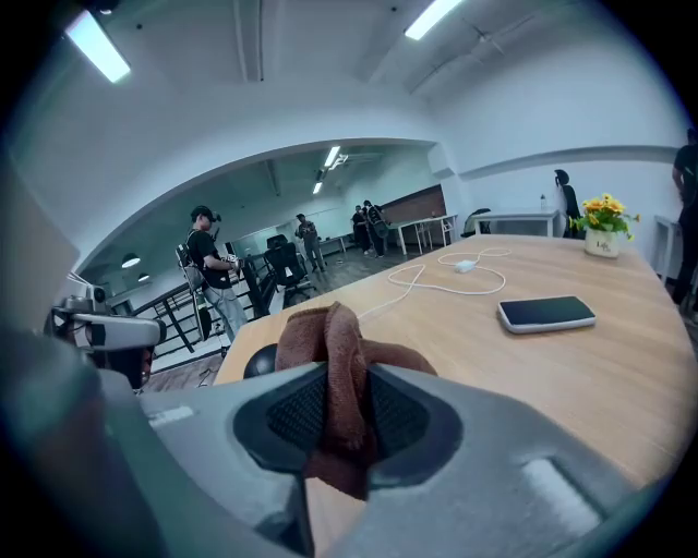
**Question:** checking depth order, the spot at x=231, y=232 or the spot at x=473, y=259 nearer the camera?
**Answer:** The spot at x=473, y=259

**Question:** For the log: distance between the spot at x=275, y=227 and the spot at x=248, y=184?
**Answer:** Approximately 1.75 m

**Question:** Pick the nearer of the spot at x=283, y=148 and the spot at x=275, y=227.
**Answer:** The spot at x=283, y=148

**Question:** Report the depth value at the spot at x=347, y=173.
**Answer:** Approximately 5.18 m

**Question:** What's the distance from my viewpoint to the spot at x=248, y=184?
**Answer:** Approximately 4.45 m

**Question:** What's the distance from my viewpoint to the spot at x=461, y=217?
**Answer:** Approximately 2.58 m

